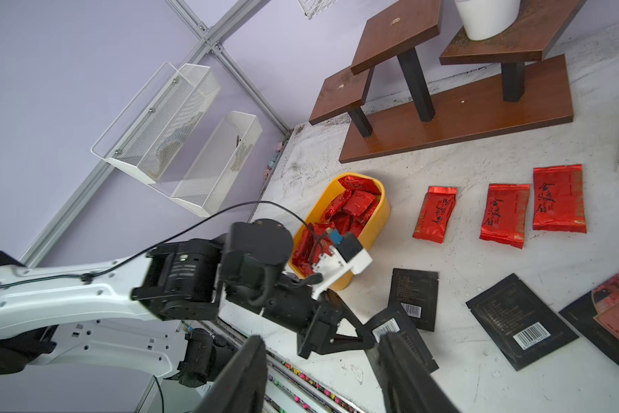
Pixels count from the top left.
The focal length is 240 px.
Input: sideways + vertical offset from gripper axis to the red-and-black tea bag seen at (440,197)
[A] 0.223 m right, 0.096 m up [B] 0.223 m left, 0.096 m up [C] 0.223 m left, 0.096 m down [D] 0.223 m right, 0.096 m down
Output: D
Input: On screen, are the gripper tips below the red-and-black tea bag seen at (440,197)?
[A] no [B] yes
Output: B
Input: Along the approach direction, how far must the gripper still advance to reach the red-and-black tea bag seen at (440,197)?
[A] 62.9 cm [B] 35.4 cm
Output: B
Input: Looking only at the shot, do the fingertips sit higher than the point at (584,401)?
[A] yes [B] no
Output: A
